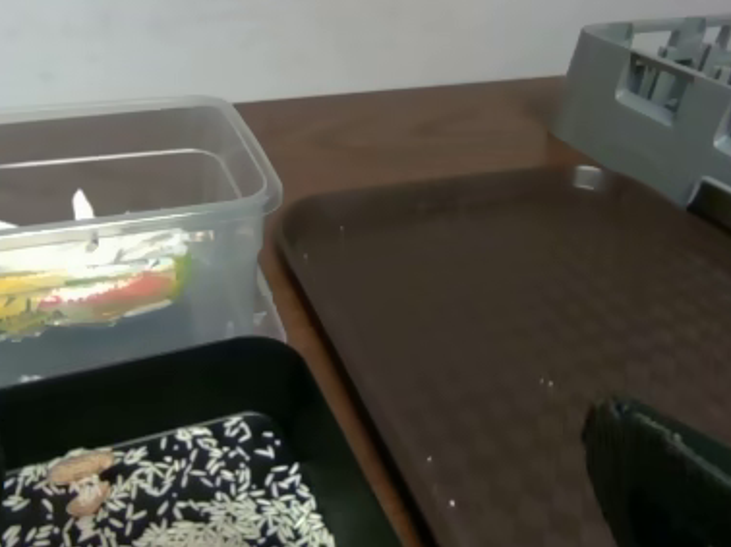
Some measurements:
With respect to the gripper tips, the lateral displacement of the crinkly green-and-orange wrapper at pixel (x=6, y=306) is 11.7 cm to the left.
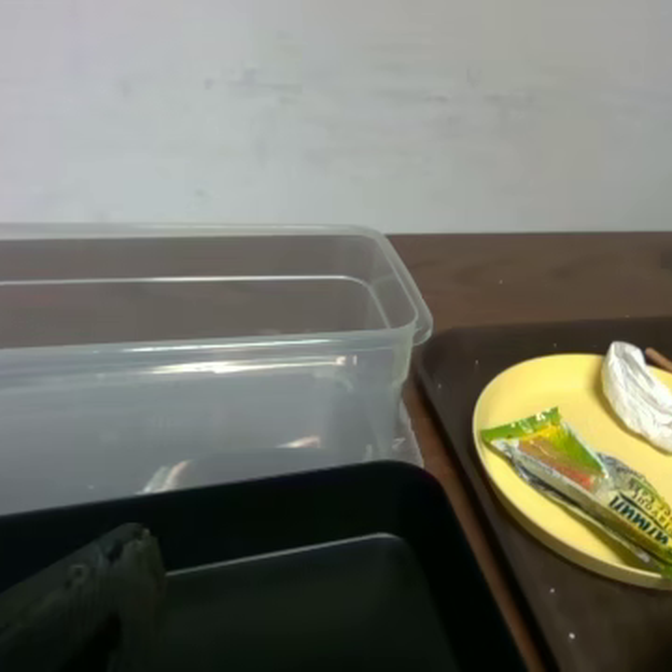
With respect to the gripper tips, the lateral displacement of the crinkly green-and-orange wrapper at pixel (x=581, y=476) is 8.4 cm to the right.
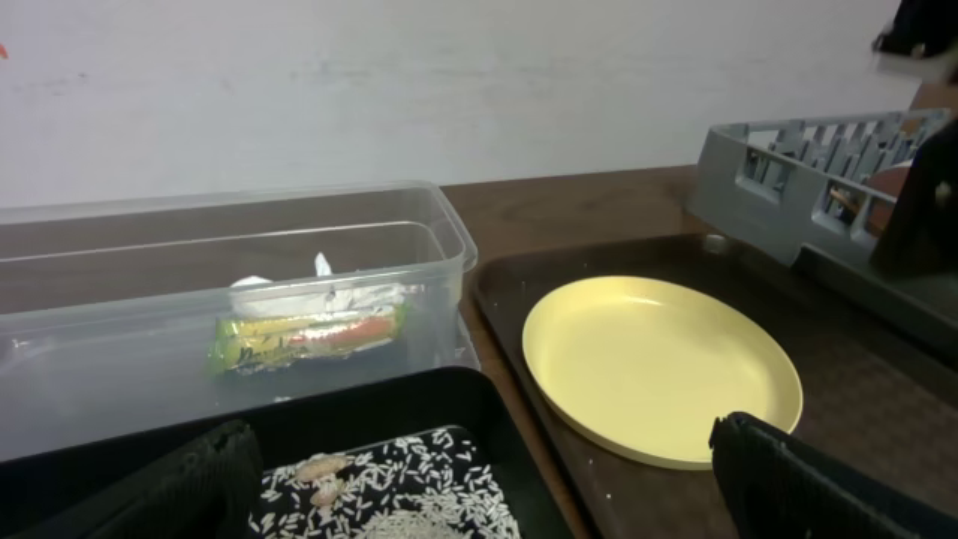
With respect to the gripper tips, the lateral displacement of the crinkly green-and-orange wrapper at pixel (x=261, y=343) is 11.8 cm to the left.
